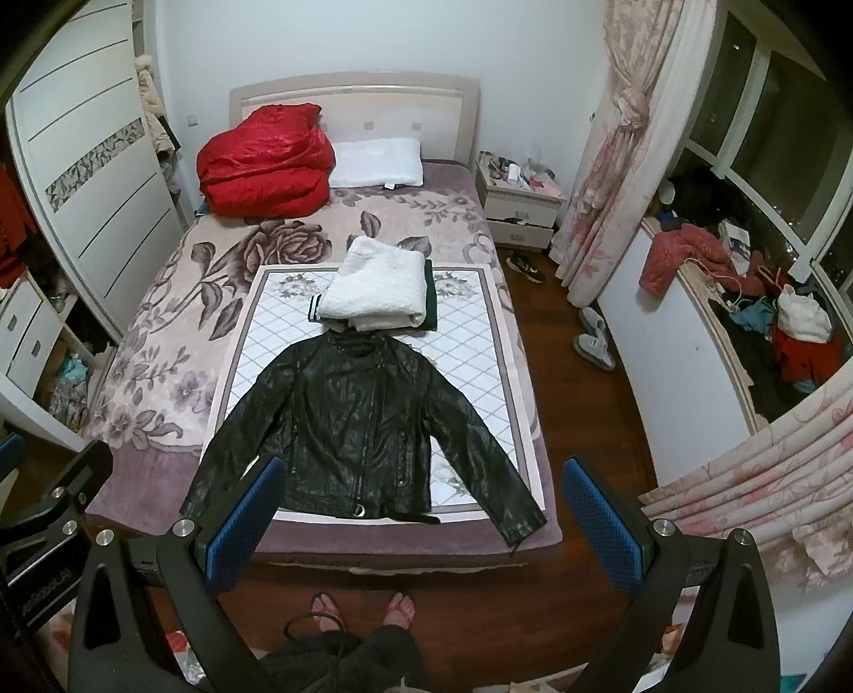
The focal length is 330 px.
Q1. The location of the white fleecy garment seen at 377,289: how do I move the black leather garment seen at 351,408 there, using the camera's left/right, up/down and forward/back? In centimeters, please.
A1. Right by 6.2 cm, up by 31.6 cm, forward by 4.7 cm.

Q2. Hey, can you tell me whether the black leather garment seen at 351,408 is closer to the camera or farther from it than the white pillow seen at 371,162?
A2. Closer.

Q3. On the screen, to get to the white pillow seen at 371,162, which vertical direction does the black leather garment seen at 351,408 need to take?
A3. Up.

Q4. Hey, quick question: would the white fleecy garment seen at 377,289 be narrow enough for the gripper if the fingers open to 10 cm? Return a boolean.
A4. False

